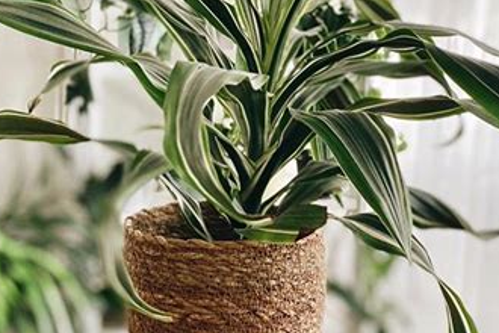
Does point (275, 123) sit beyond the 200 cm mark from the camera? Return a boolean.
false
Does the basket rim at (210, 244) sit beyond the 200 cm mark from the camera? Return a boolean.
false
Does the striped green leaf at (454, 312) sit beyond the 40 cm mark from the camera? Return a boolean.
true
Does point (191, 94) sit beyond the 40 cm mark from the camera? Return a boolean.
true
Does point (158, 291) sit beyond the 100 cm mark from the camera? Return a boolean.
false
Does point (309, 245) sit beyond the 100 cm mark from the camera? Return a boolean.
false
